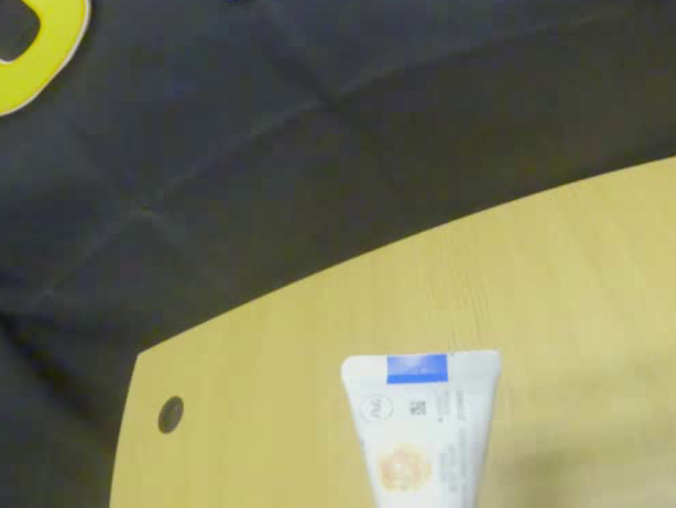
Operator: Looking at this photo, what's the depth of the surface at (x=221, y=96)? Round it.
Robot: Estimated at 0.45 m.
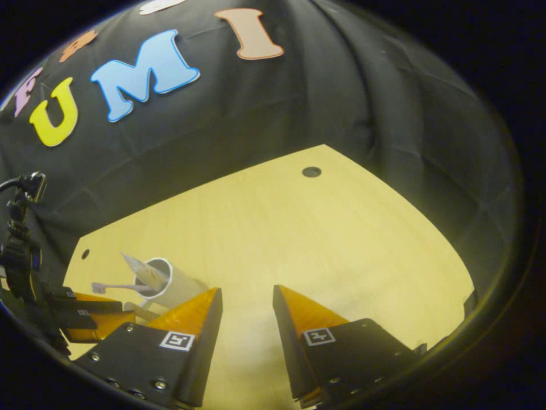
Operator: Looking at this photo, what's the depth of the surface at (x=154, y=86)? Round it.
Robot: Estimated at 0.35 m.
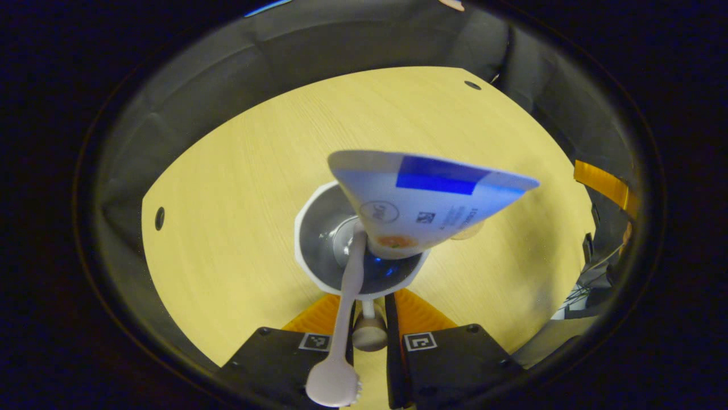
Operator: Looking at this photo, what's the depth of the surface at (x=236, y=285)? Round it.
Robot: Estimated at 0.19 m.
